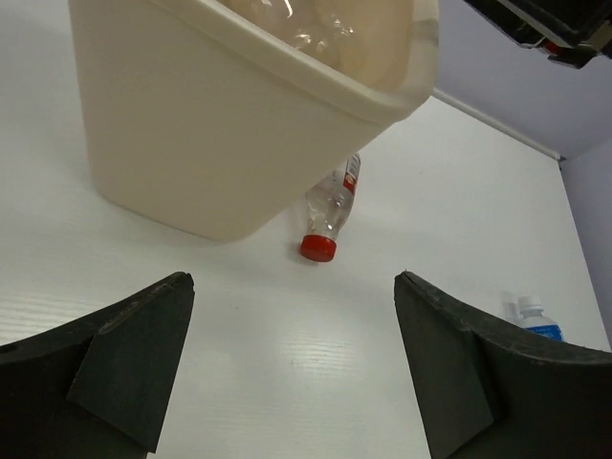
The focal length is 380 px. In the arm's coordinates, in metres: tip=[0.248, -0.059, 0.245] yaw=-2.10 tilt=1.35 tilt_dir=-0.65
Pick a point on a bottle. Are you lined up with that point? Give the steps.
Bottle: at (330, 198)
Going straight down, the gripper lands at: (181, 348)
Gap right in the picture: about 0.136 m
Gap up in the picture: about 0.171 m
Picture right, in the arm's axes = (cos(yaw), sin(yaw)) = (cos(-2.10), sin(-2.10)) = (-0.505, -0.863)
Picture up, in the arm's axes = (-sin(yaw), cos(yaw)) = (0.863, -0.505)
Move = gap right * picture right + gap up * picture up = 0.136 * (-0.505, -0.863) + 0.171 * (0.863, -0.505) = (0.079, -0.204) m
Target = tip + move = (0.248, -0.059) + (0.079, -0.204) = (0.327, -0.263) m
Distance to move = sqrt(0.079^2 + (-0.204)^2) = 0.219 m
Lined up (within 0.02 m)? 0.219 >= 0.02, so no
